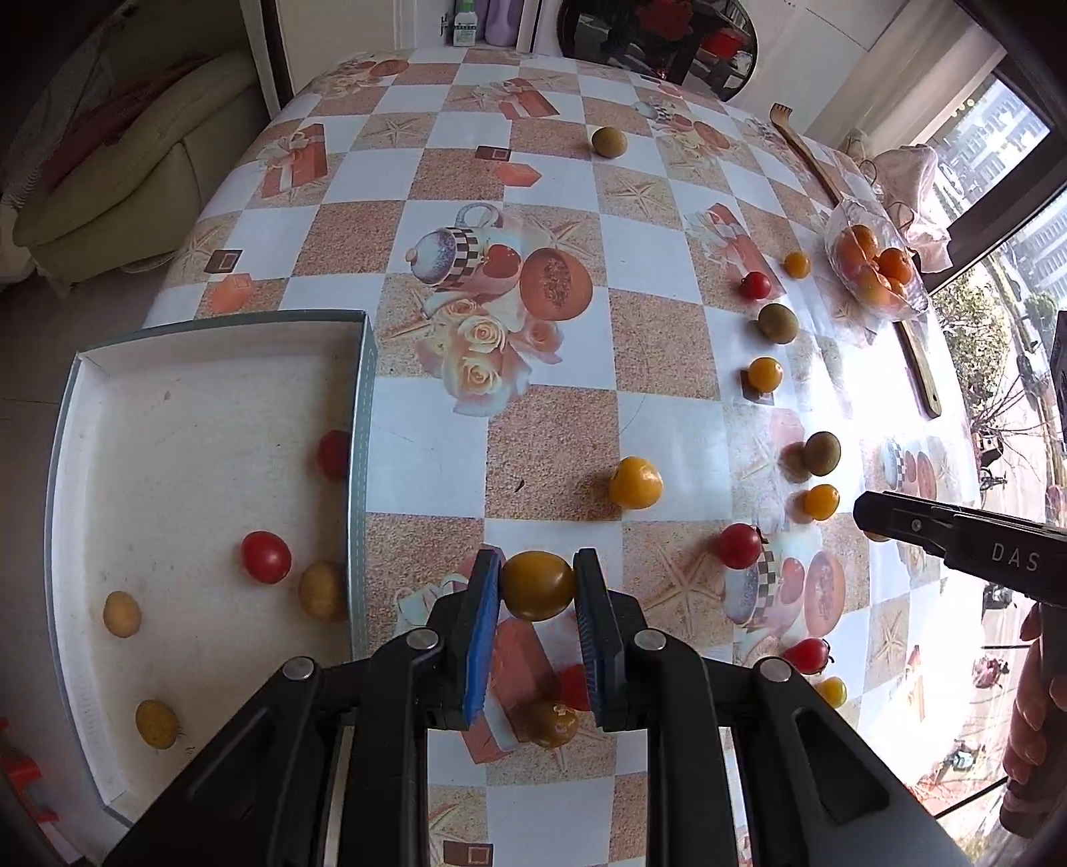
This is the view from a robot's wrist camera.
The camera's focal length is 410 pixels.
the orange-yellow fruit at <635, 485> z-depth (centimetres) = 18
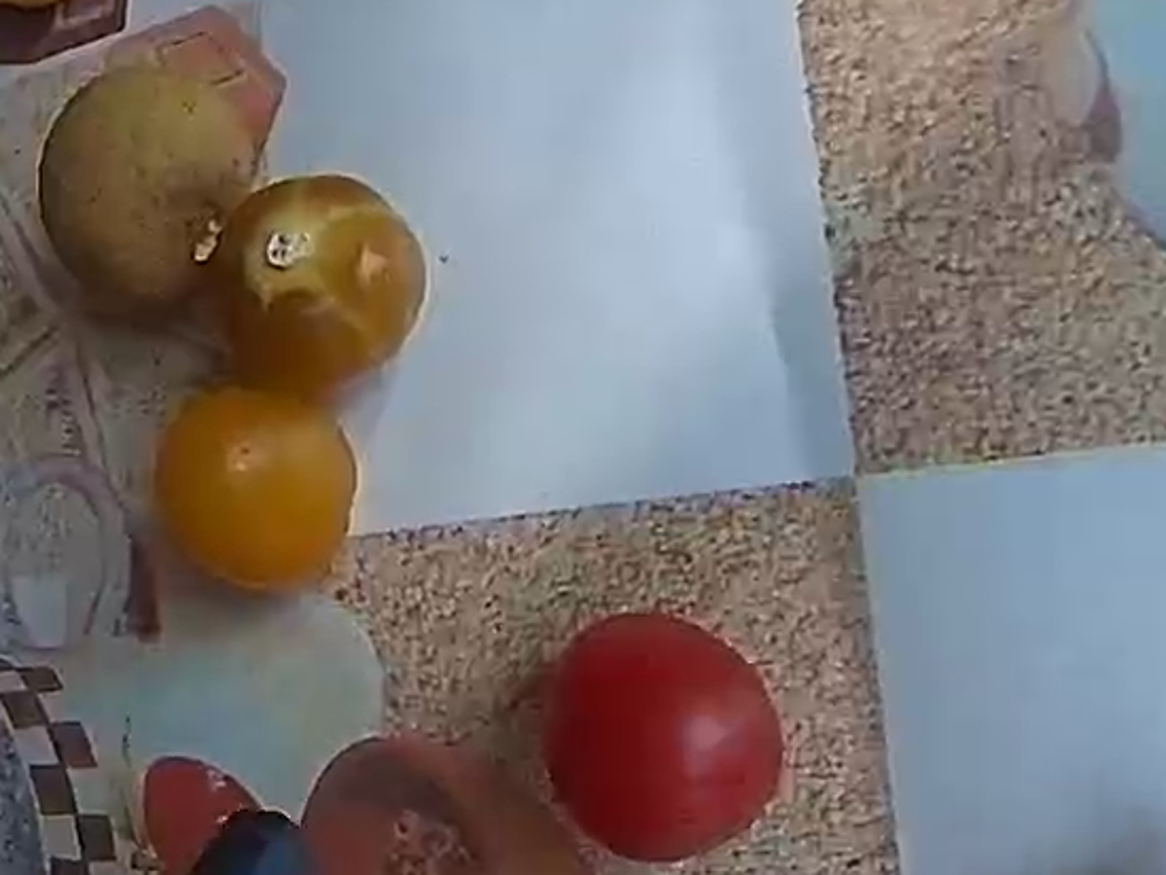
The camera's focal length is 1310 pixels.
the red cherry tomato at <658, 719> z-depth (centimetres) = 12
